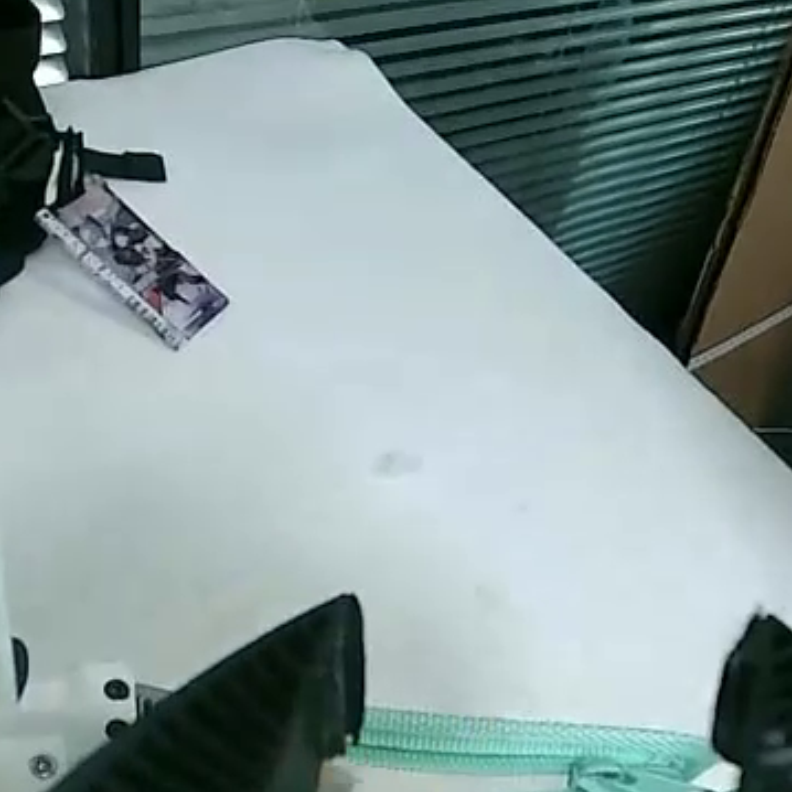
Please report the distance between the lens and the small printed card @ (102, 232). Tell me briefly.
Close to 21.8 inches.
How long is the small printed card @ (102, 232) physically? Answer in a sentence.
It's 3.8 inches long.
